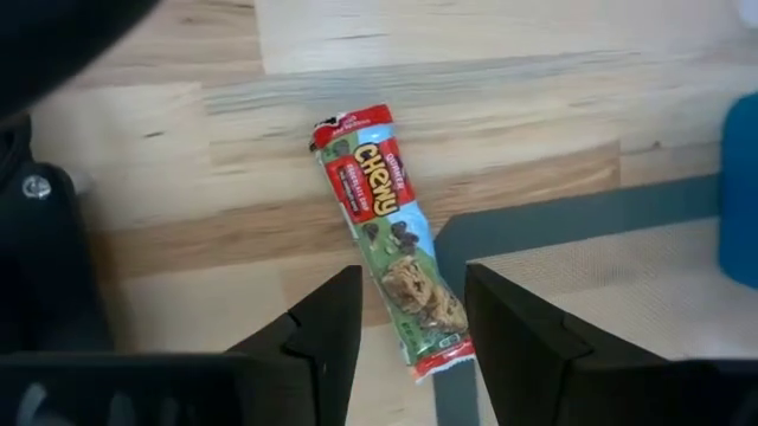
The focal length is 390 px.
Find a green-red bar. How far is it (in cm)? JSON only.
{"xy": [393, 241], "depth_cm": 18.6}
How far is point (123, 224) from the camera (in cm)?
18.1
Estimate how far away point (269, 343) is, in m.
0.063
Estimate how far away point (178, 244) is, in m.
0.187
